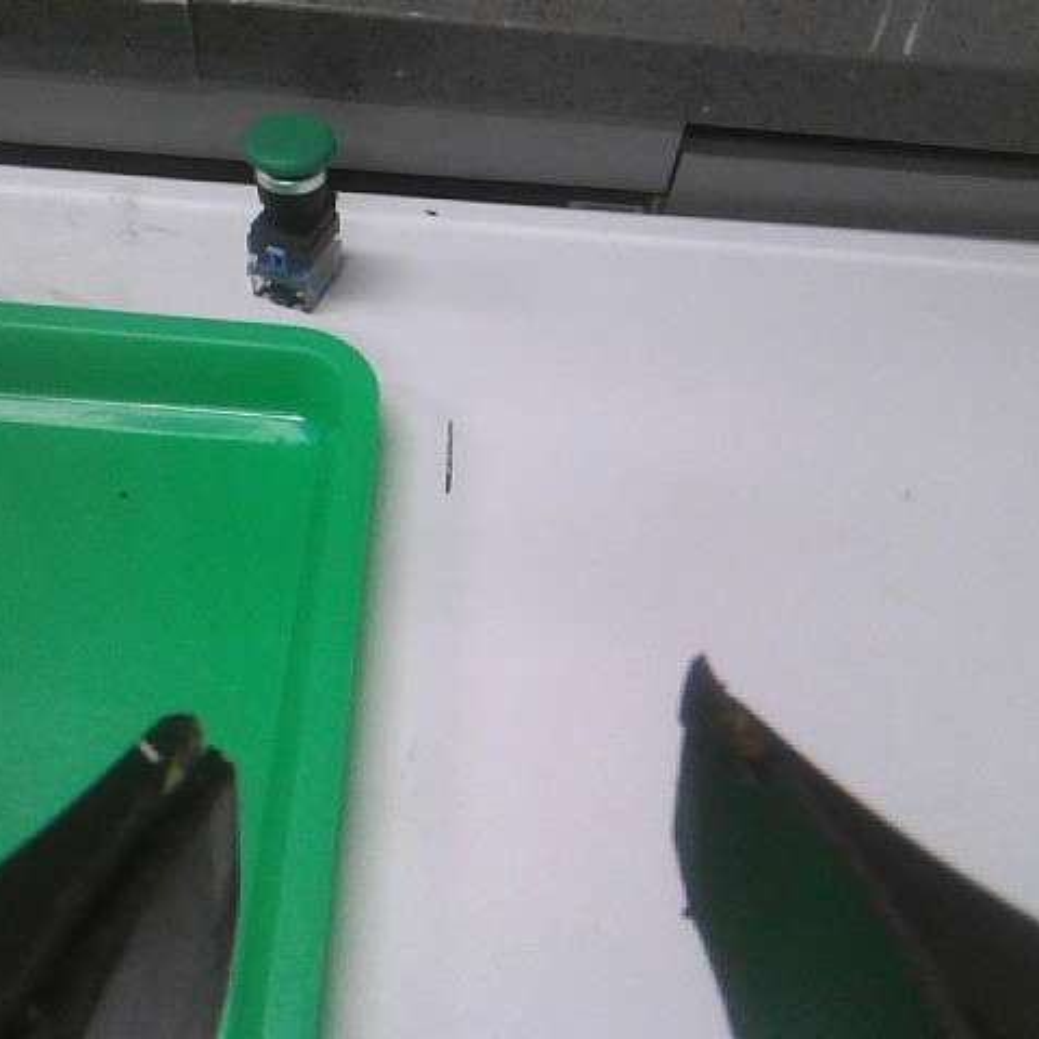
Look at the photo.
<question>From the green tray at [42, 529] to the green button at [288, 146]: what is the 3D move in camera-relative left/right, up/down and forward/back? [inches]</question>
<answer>3.4 to the right / 5.9 up / 1.3 forward</answer>
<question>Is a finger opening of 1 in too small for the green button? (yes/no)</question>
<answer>yes</answer>
